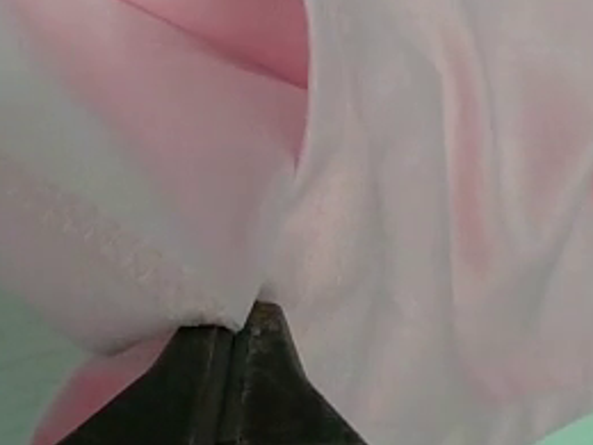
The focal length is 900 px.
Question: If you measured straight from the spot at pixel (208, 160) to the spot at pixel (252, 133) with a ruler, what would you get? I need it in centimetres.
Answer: 1.5 centimeters

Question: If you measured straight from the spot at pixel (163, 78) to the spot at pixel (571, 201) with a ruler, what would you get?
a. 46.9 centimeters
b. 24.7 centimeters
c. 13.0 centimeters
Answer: c.

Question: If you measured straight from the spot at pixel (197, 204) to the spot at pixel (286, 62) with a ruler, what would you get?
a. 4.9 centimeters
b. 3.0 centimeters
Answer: a.

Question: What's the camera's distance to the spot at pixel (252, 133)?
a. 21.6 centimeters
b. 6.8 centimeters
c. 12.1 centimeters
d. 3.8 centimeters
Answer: a.

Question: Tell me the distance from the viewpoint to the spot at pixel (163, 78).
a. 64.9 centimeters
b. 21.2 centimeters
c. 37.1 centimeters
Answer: b.

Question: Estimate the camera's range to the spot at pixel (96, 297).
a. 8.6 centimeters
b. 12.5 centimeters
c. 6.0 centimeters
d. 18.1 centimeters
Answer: d.

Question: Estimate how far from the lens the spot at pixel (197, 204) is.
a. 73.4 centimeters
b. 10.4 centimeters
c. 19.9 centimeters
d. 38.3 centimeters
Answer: c.

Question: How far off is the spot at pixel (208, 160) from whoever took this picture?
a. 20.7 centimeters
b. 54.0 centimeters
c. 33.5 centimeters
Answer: a.

